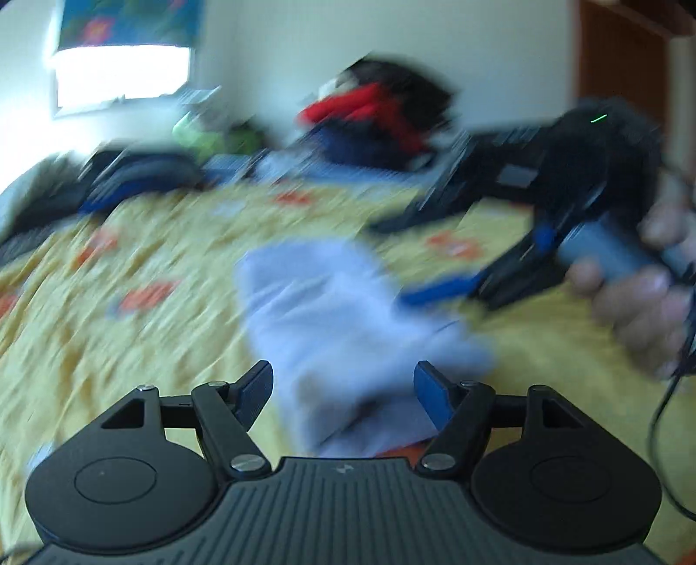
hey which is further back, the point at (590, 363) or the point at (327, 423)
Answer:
The point at (590, 363)
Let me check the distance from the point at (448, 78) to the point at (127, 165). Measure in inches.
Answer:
80.9 inches
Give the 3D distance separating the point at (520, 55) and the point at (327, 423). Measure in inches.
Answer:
95.6 inches
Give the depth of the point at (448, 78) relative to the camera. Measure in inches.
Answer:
70.2 inches
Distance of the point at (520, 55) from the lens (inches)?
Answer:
59.4 inches
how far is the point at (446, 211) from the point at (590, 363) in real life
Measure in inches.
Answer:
9.7 inches
